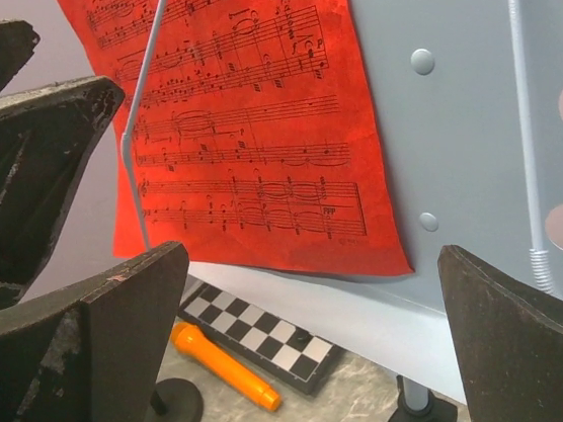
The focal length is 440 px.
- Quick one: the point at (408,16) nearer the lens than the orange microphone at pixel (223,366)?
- Yep.
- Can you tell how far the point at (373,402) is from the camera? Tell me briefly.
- 63.7 centimeters or so.
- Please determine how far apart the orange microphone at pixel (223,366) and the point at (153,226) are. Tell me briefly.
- The distance is about 47.7 centimeters.
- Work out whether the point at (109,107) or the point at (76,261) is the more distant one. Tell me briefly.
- Probably the point at (76,261).
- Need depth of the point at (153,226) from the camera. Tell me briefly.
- The point at (153,226) sits about 29.8 centimeters away.
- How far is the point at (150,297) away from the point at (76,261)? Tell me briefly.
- approx 67.1 centimeters
